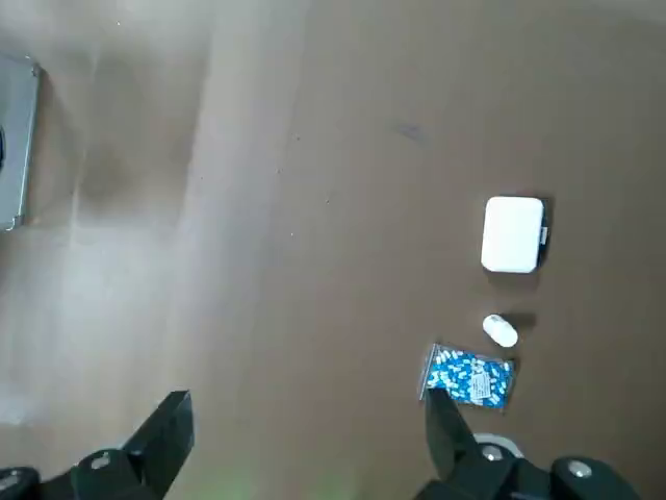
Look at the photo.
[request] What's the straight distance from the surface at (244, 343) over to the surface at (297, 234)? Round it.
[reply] around 19 centimeters
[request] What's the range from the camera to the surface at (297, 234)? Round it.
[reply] around 61 centimeters
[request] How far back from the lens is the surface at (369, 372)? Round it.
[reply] around 64 centimeters
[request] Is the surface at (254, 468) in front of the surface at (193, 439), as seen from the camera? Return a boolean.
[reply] false
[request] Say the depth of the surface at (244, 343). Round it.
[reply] around 64 centimeters
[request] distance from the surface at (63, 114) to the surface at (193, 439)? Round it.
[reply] around 62 centimeters
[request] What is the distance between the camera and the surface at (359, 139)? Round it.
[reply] around 59 centimeters
